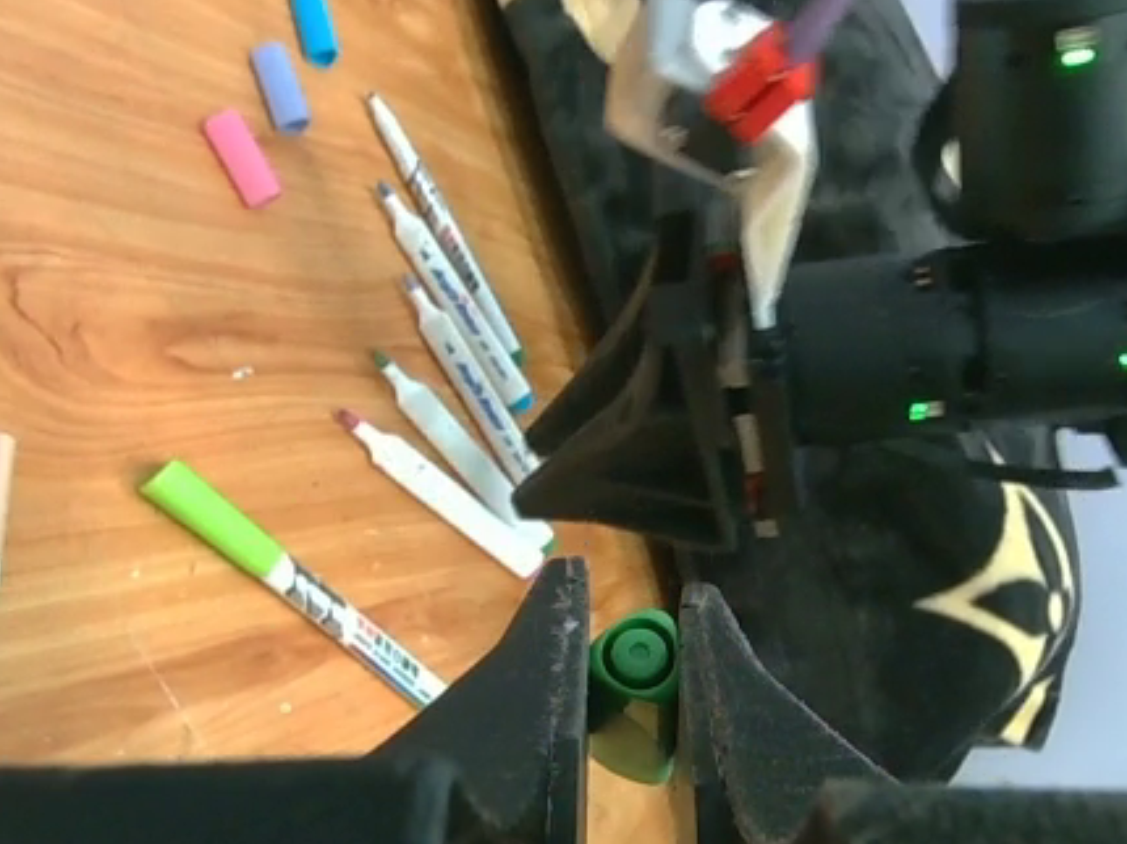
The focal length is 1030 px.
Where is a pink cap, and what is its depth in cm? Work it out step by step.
Position in the image: (226, 132)
Endpoints: (216, 113), (266, 199)
Size in the image = √((266 − 216)² + (199 − 113)²) = 99 px
Actual size ≈ 3.1 cm
Distance = focal length × actual size ÷ size in the image = 1030 × 3.1 ÷ 99 = 32.3 cm
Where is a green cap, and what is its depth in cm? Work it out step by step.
Position in the image: (174, 488)
Endpoints: (156, 475), (276, 564)
Size in the image = √((276 − 156)² + (564 − 475)²) = 149 px
Actual size ≈ 4.1 cm
Distance = focal length × actual size ÷ size in the image = 1030 × 4.1 ÷ 149 = 28.3 cm
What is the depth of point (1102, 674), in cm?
76.1
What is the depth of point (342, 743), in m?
0.298
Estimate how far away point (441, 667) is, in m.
0.349
